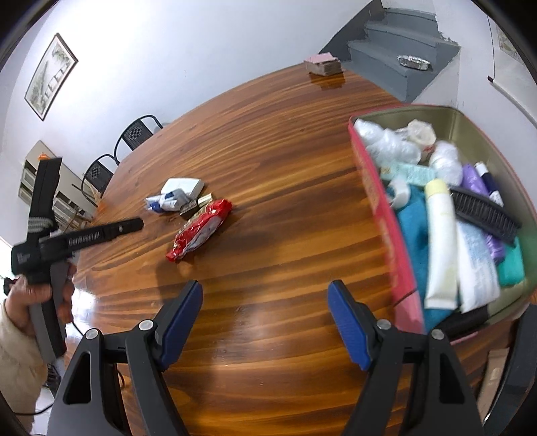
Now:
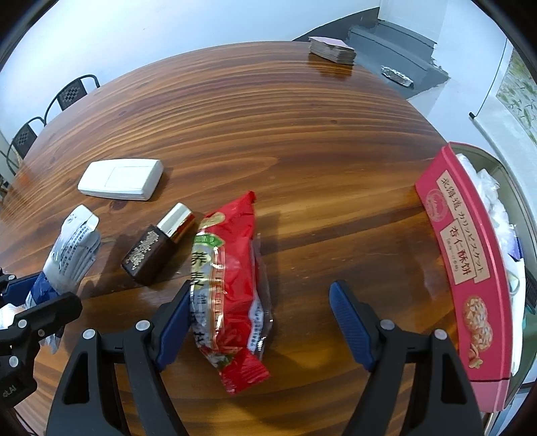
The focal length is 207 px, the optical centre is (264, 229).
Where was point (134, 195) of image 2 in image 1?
[188, 193]
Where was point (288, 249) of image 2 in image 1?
[254, 206]
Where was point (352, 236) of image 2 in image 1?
[290, 195]
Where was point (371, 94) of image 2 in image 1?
[345, 96]
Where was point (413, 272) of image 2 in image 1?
[333, 211]
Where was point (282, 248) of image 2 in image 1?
[251, 206]
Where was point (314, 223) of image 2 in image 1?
[269, 192]
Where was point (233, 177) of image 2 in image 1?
[235, 178]
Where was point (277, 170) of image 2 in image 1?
[257, 170]
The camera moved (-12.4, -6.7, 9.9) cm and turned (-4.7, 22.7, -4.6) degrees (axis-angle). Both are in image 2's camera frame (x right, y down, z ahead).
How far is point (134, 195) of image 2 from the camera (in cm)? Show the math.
In image 1: (188, 193)
Lens distortion: too large to triangulate
Depth by eye ~ 14.1 cm
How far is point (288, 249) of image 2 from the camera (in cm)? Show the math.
In image 1: (254, 206)
Lens distortion: small
Corrected for the turn = (254, 206) rotated by (4.7, -22.7, 4.6) degrees = (168, 181)
Parallax in x = 168 - 288 = -120 px
Pixels from centre = 168 - 264 = -96 px
Depth = (focal length * move right - pixels from centre * move ahead) / parallax = (207 * (-12.4) - (-96) * 9.9) / (-120) = (-2566.8 - (-950.4)) / (-120) = -1616.4 / (-120) = 13.5 cm
